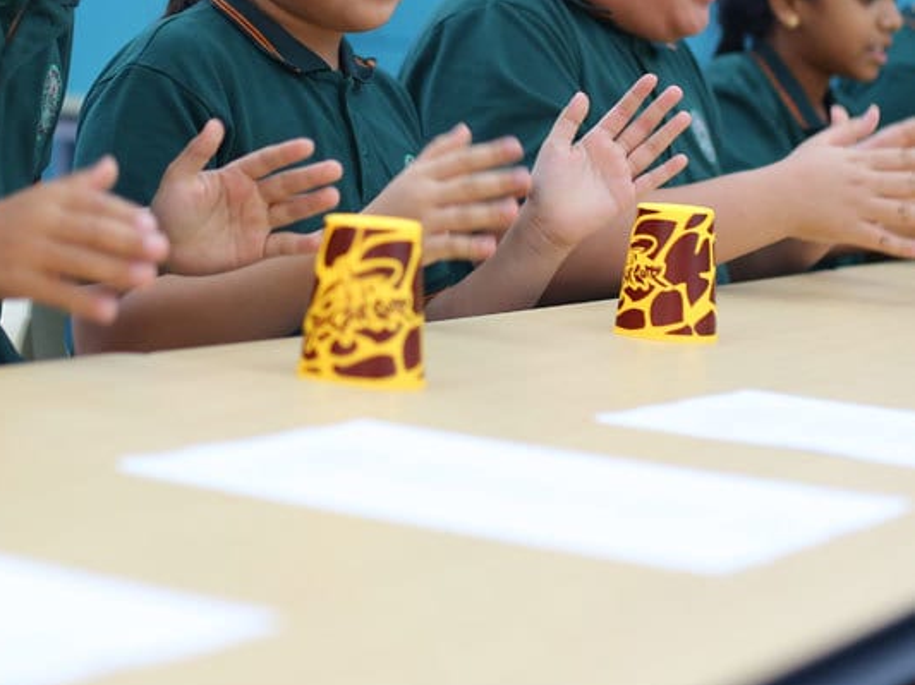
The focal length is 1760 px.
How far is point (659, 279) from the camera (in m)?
1.500
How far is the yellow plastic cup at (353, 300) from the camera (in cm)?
116.5
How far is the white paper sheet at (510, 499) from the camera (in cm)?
86.5
